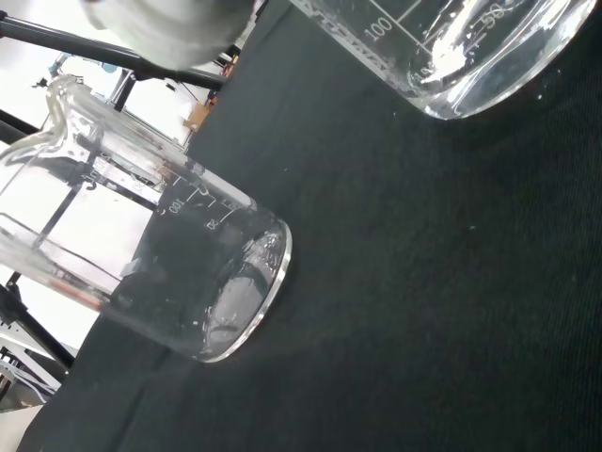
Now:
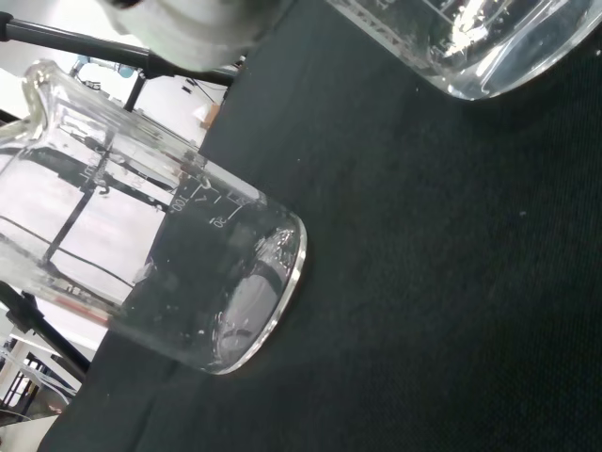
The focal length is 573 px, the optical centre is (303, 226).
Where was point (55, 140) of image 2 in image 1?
[74, 149]
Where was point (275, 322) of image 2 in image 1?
[261, 316]
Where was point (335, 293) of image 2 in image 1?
[316, 291]
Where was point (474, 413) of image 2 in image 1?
[426, 389]
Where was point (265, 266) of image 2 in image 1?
[252, 267]
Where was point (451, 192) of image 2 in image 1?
[418, 207]
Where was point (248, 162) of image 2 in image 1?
[237, 168]
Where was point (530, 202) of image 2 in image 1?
[479, 219]
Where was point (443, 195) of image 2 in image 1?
[411, 209]
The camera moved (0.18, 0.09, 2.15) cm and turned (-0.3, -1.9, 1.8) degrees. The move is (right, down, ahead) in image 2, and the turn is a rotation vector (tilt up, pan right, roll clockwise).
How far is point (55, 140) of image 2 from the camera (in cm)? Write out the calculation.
Same point in image 1: (74, 149)
Lens distortion: small
Without the rotation = (74, 149) rotated by (0.3, 1.9, -1.8) degrees = (93, 154)
Parallax in x = 93 − 55 = 38 px
Pixels from centre = 93 − 303 = -210 px
Depth = (focal length × move right − pixels from centre × move ahead) ÷ parallax = (573 × 0.18 − (-210) × 2.15) ÷ 38 = (103.14 − (-451.5)) ÷ 38 = 554.64 ÷ 38 = 14.6 cm
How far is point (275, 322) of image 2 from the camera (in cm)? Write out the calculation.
Same point in image 1: (261, 316)
Lens distortion: small
Without the rotation = (261, 316) rotated by (0.3, 1.9, -1.8) degrees = (283, 314)
Parallax in x = 283 − 275 = 8 px, too small to triangulate
Depth ≈ 18.3 cm
